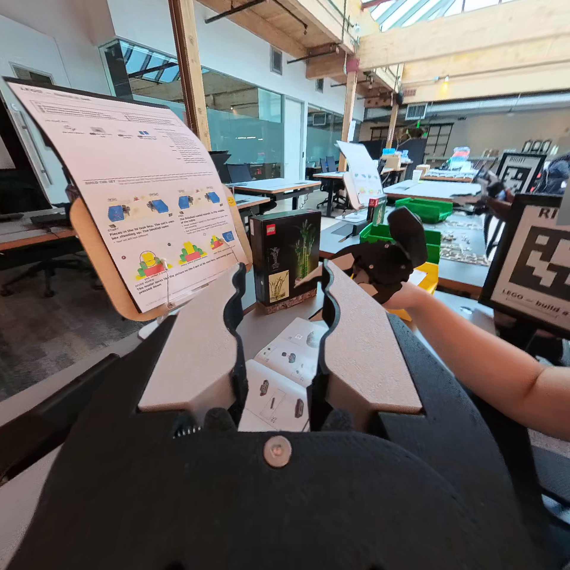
What depth would a depth sensor at the camera report for the surface at (111, 418)? A rough figure will do.
6 centimeters.

Between the surface at (489, 304) and the surface at (284, 477), what's the distance? A rough figure will do.
87 centimeters.

How far away does the surface at (22, 26) sit from the point where this was shot? A rough figure will do.
269 centimeters.

Camera-wise, the surface at (204, 114) or the surface at (74, 97), which is closer?
The surface at (74, 97).

Taking the surface at (284, 477) as the closer one, how much farther is the surface at (340, 279)? A rough figure will do.
7 centimeters.

The surface at (204, 114) to the surface at (111, 418), how far? A rough figure will do.
361 centimeters.

Let me know the depth of the surface at (489, 304). A rough figure will do.
69 centimeters.

